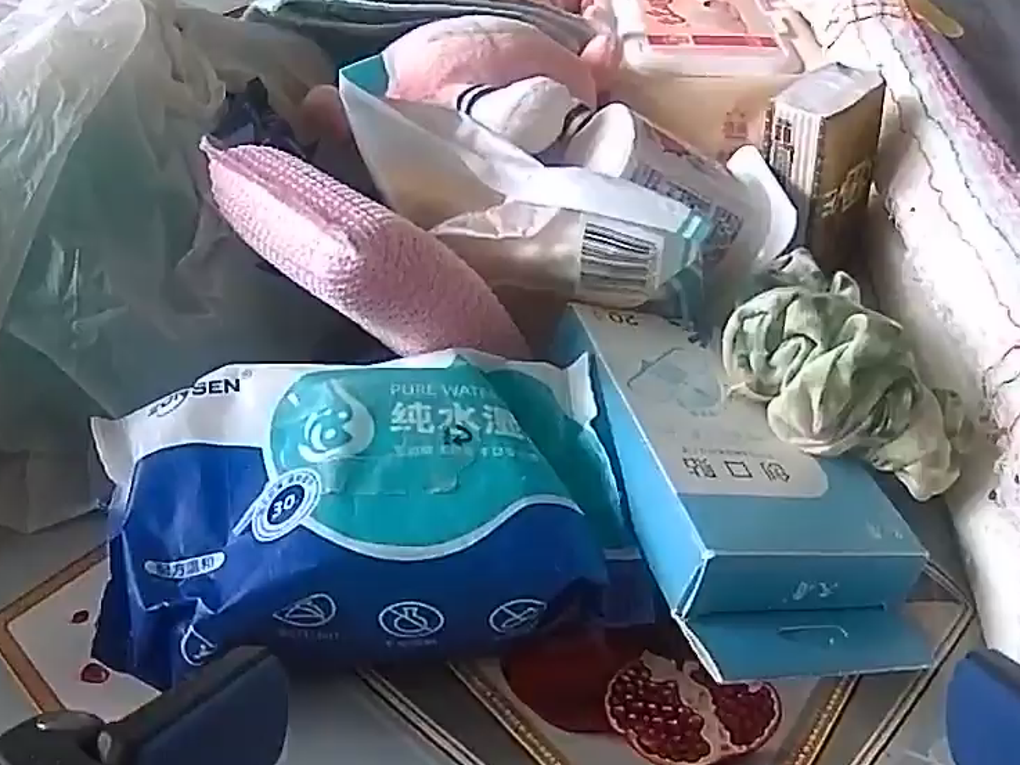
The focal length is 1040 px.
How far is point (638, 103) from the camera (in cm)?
42.1
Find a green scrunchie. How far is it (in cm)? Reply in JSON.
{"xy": [833, 375], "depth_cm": 27.0}
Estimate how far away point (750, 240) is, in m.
0.349
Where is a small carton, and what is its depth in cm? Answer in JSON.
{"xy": [826, 140], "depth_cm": 35.6}
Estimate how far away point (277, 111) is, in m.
0.353
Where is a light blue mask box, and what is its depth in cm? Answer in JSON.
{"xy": [738, 473], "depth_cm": 26.9}
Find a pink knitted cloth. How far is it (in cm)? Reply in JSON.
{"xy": [349, 253], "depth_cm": 25.2}
